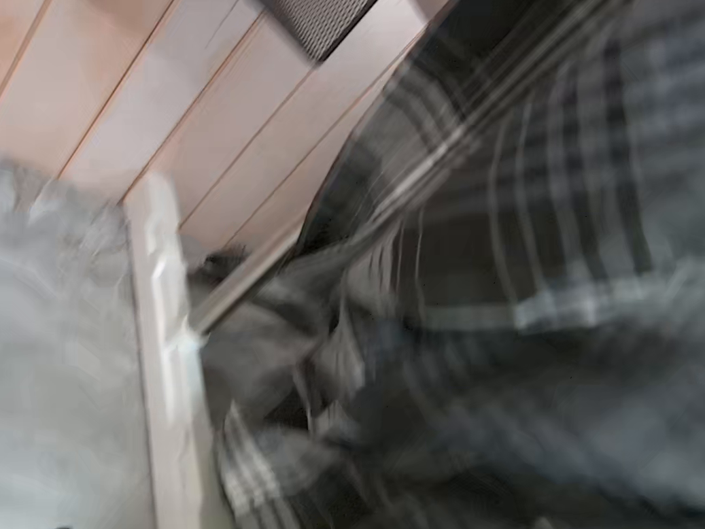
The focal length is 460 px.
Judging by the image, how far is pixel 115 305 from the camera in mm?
376

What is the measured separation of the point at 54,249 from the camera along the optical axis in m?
0.36

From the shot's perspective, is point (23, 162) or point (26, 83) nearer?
point (26, 83)

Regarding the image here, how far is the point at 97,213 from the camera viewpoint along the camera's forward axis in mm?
417

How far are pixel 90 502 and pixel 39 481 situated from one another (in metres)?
0.03

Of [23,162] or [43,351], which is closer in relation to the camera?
[43,351]

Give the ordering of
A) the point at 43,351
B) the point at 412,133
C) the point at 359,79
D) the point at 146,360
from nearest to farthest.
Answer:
1. the point at 412,133
2. the point at 43,351
3. the point at 146,360
4. the point at 359,79

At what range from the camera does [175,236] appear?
1.368 feet

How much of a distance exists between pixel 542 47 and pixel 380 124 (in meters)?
0.08

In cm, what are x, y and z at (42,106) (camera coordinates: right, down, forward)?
(-26.8, -12.7, 37.3)

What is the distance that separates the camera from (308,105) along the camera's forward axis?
19.11 inches

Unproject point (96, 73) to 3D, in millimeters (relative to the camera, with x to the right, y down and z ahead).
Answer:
(-220, -153, 375)

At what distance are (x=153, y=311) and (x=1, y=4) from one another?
23.9 cm

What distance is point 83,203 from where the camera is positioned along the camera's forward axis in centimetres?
41.1

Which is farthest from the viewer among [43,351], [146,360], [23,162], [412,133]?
[23,162]

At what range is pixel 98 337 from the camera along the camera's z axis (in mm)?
346

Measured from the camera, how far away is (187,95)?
0.42 meters

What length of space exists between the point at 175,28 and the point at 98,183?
0.17 meters

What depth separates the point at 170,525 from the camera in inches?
11.12

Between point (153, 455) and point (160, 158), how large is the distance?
277mm

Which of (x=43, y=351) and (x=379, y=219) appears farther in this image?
(x=43, y=351)

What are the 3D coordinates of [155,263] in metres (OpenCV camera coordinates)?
(-0.176, 0.000, 0.390)

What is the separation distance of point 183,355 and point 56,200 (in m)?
0.18
